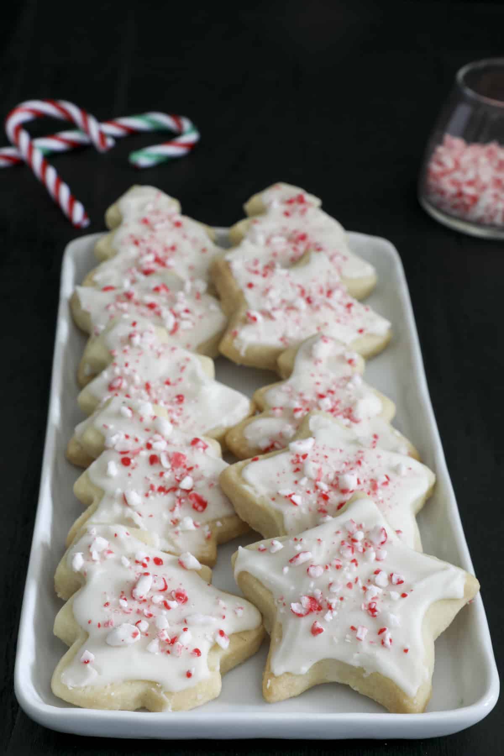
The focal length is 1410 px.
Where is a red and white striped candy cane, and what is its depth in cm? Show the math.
Location: (38, 157)
Edge pixels: (37, 100), (81, 227)
Apparent size = sqrt((81 - 37)**2 + (227 - 100)**2) = 134 px
Physical size ~ 7.2 cm
Distance from the camera = focal length * physical size / apparent size = 1410 * 7.2 / 134 = 75.8 cm
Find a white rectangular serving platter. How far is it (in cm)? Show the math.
Location: (242, 683)
Edge pixels: (38, 517), (484, 612)
Apparent size = sqrt((484 - 38)**2 + (612 - 517)**2) = 456 px
Physical size ~ 15.8 cm
Distance from the camera = focal length * physical size / apparent size = 1410 * 15.8 / 456 = 48.9 cm
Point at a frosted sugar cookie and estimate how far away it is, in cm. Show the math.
Location: (351, 609)
Edge pixels: (236, 575), (439, 632)
Apparent size = sqrt((439 - 236)**2 + (632 - 575)**2) = 211 px
Physical size ~ 7.2 cm
Distance from the camera = focal length * physical size / apparent size = 1410 * 7.2 / 211 = 48.1 cm
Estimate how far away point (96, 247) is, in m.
0.662
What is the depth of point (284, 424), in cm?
55.8
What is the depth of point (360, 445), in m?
0.535
